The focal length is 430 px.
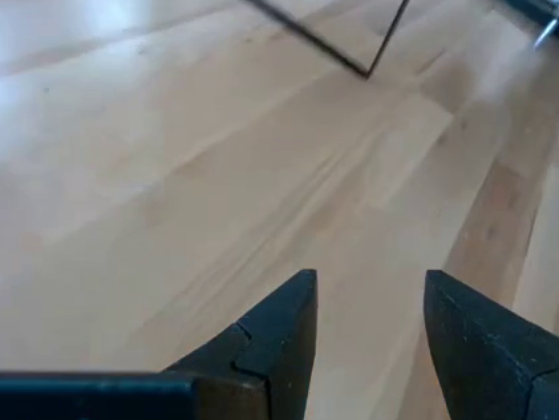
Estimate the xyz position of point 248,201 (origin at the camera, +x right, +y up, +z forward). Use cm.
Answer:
(-1.4, 0.4, 21.6)

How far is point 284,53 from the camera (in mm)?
311

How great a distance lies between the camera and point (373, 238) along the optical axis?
22.2 cm

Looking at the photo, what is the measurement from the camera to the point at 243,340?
0.07 metres

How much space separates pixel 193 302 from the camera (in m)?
0.17

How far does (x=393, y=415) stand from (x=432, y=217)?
0.395 ft

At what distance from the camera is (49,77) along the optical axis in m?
0.23

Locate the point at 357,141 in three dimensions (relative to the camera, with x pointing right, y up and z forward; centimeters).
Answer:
(5.0, 4.4, 27.1)

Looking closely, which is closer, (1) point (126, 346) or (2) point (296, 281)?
(2) point (296, 281)

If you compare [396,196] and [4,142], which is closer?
[4,142]

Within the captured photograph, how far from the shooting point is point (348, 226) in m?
0.22

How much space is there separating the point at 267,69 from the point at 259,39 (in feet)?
0.12

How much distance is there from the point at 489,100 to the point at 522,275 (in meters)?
0.20

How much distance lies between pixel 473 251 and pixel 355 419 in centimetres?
12.6

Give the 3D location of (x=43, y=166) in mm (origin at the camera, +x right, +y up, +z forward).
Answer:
(-99, 18, 197)

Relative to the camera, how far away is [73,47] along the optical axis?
252 millimetres

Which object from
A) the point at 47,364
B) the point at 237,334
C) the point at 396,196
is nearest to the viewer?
the point at 237,334

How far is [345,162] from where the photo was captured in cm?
25.4

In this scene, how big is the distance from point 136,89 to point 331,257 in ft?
0.46

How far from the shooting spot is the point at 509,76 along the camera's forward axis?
0.42 meters

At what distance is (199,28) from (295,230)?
0.17 metres

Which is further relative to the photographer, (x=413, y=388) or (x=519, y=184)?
(x=519, y=184)

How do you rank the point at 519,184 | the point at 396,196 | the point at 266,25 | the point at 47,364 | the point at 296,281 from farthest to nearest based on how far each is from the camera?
1. the point at 266,25
2. the point at 519,184
3. the point at 396,196
4. the point at 47,364
5. the point at 296,281
